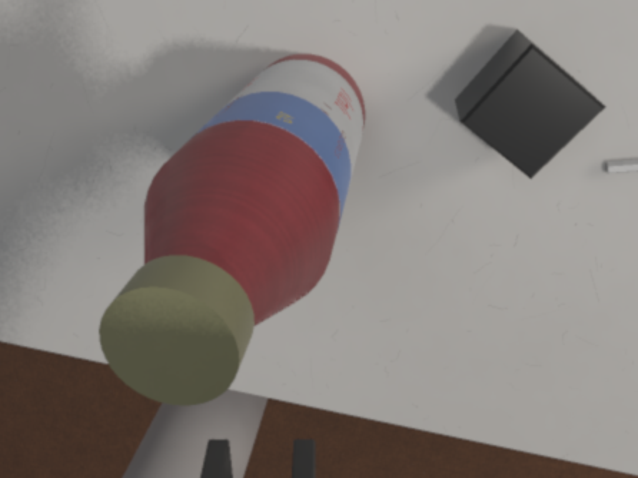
Q1. Does the camera see the block seen at x=525, y=105 from a shorter distance than the bottle seen at x=236, y=229? True or false?
A1. false

Q2. Is the surface at x=336, y=27 further back in the scene than the surface at x=276, y=318? True or false?
A2. false

Q3. Need depth of the surface at x=219, y=305 from the camera. Use centimetres.
A3. 12.0

